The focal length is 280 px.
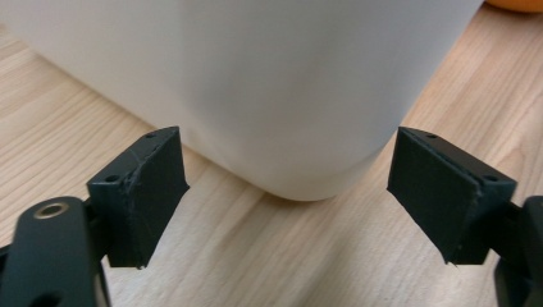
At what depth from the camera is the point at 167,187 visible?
0.257ft

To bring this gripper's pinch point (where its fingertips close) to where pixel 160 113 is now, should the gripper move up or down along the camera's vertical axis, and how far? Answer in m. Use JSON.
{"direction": "up", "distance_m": 0.024}

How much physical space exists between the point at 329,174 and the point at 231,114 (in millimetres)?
42

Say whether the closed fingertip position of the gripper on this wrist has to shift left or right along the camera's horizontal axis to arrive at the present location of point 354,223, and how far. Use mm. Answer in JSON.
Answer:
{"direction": "right", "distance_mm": 28}

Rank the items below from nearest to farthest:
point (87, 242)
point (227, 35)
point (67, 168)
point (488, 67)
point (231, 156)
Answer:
point (87, 242)
point (227, 35)
point (231, 156)
point (67, 168)
point (488, 67)

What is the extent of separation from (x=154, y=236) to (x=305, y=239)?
0.072 m

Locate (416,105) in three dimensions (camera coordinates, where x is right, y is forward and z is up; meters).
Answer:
(0.086, 0.163, 0.028)

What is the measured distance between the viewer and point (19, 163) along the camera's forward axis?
0.473 ft

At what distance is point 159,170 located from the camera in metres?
0.074

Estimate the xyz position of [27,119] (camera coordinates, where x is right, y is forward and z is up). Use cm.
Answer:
(-14.1, 16.0, 1.9)

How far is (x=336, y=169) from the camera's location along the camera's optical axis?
99 millimetres

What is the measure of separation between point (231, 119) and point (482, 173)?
0.069 metres

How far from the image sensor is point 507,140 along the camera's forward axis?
0.494ft

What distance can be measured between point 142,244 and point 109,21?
0.255 feet

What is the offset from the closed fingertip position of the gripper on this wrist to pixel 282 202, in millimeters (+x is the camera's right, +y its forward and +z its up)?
(-5, 20, -17)

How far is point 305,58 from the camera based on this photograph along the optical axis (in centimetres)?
6.3

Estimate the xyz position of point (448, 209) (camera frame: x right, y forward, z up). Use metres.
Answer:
(0.043, 0.066, -0.014)

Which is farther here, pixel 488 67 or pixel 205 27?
pixel 488 67

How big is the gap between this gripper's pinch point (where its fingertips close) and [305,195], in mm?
14

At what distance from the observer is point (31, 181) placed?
0.139 m

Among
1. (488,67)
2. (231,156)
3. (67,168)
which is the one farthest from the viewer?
(488,67)

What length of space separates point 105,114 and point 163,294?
0.108 meters

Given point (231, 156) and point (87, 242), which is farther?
point (231, 156)

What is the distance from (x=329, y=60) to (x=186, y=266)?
10.1 centimetres

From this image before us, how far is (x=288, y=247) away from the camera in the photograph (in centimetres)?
12.2

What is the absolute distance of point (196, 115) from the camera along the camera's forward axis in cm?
10.2

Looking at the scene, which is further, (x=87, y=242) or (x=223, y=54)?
(x=223, y=54)
